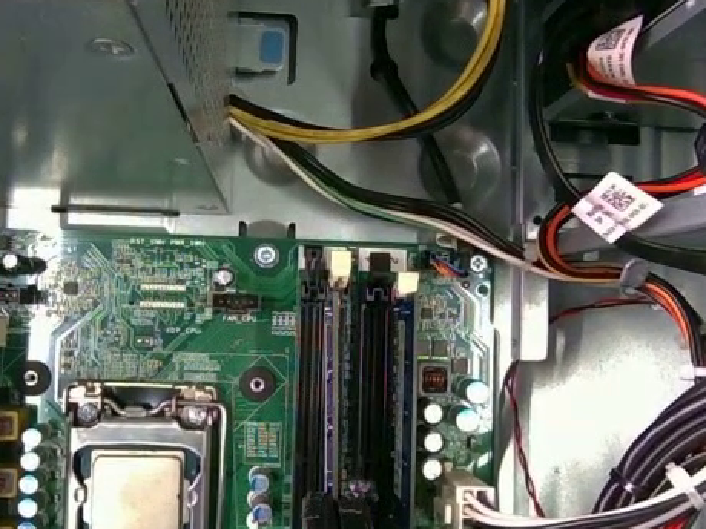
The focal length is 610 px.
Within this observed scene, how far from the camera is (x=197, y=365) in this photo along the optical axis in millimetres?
199

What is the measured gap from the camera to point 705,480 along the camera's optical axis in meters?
0.16

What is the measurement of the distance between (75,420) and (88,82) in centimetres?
13.6

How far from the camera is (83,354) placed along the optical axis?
7.65 inches

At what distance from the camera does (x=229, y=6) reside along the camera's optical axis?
0.18 m

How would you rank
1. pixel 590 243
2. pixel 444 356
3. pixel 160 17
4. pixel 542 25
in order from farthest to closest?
pixel 542 25, pixel 444 356, pixel 590 243, pixel 160 17

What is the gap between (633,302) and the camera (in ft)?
0.77

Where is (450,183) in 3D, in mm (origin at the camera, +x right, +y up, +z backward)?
(35, 29, -224)

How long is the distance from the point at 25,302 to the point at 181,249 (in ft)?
0.18

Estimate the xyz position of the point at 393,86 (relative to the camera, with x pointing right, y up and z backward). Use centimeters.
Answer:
(1.4, 6.4, -22.5)

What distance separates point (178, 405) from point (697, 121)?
203 mm

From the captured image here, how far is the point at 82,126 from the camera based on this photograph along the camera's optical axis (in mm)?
111

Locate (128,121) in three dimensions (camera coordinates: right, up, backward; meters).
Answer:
(-0.041, 0.026, -0.109)

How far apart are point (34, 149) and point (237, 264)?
85mm

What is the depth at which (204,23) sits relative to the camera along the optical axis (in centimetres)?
13.0

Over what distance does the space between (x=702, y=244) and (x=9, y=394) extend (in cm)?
21.0

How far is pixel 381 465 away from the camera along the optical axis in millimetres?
194

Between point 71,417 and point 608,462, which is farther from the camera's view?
point 608,462

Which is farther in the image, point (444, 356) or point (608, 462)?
point (608, 462)

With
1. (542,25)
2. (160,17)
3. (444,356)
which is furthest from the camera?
(542,25)

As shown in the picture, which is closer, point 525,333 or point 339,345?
point 339,345

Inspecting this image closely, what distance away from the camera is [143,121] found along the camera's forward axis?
109mm

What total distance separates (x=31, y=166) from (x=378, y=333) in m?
0.11
